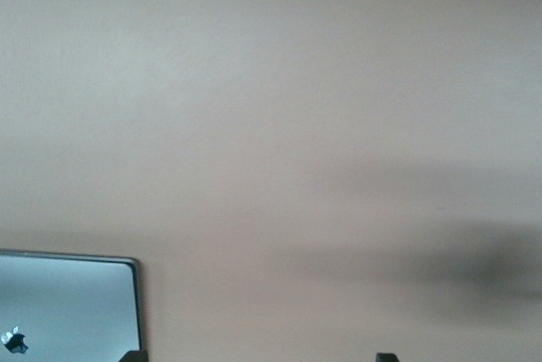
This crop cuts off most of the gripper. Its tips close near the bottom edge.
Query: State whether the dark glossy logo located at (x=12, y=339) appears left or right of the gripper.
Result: left
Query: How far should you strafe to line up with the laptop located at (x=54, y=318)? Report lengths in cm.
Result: left 26.4 centimeters
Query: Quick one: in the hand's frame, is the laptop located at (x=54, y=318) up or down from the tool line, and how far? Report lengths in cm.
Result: down 8.7 centimeters
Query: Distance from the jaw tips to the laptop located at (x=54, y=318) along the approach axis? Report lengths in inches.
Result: approximately 11.0 inches
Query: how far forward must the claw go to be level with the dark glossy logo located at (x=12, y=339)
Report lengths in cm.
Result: approximately 28.6 centimeters
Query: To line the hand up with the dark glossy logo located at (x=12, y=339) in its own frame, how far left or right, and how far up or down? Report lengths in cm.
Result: left 32.0 centimeters; down 11.6 centimeters
